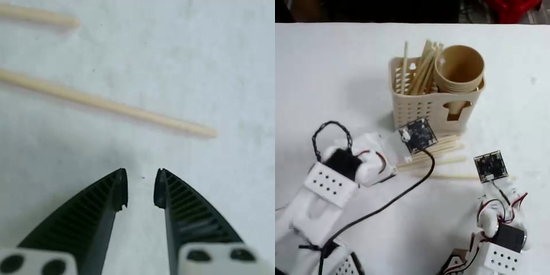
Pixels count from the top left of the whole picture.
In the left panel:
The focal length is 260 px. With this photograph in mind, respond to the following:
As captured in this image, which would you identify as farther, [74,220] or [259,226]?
[259,226]

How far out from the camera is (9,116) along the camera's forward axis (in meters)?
0.134

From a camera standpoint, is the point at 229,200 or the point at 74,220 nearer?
the point at 74,220

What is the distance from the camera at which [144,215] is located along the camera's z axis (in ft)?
0.519

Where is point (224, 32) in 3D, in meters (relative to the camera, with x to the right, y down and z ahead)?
(0.058, -0.070, 0.173)

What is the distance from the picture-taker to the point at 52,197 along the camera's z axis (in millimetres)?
142

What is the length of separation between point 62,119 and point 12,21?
55mm

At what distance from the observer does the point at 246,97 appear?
177 millimetres

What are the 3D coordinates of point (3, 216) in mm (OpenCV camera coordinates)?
(-69, 41, 135)

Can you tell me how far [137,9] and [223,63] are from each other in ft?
0.215

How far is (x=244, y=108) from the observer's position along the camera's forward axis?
177 mm

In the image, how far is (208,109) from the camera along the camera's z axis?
16.8 cm

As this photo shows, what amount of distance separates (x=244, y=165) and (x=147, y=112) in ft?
0.255

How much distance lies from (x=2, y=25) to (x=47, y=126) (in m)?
0.055

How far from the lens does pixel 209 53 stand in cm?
16.9

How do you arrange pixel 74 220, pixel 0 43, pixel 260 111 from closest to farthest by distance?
pixel 74 220 < pixel 0 43 < pixel 260 111

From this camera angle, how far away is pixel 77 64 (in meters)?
0.142
